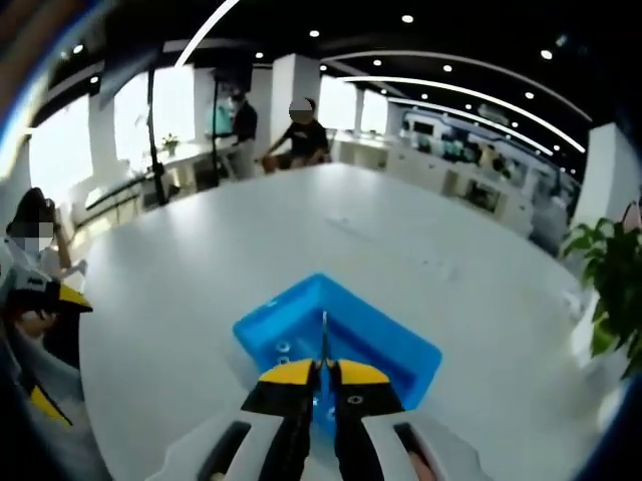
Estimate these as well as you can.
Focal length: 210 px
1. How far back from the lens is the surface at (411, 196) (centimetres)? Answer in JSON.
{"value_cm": 71}
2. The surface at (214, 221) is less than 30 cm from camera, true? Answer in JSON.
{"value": false}
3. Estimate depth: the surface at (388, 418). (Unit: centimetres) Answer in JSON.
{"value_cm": 5}
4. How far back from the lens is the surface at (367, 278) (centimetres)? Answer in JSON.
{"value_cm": 34}
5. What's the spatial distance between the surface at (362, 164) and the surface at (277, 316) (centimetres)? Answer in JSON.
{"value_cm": 342}
